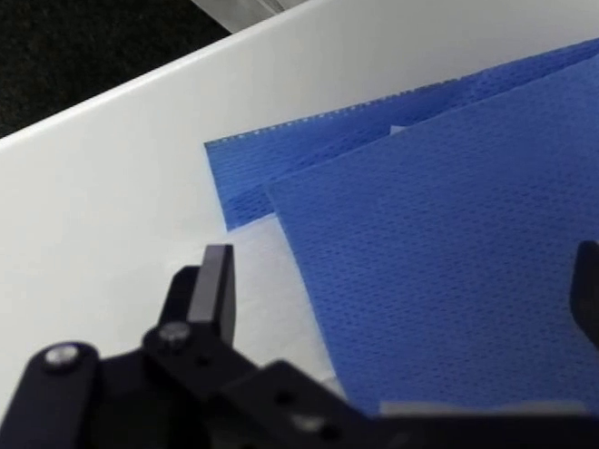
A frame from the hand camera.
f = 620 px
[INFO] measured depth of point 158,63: 1.11 m.
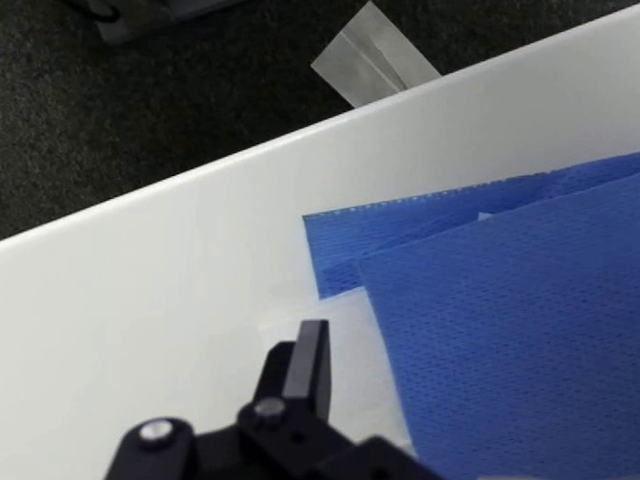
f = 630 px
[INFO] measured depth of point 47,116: 1.18 m.
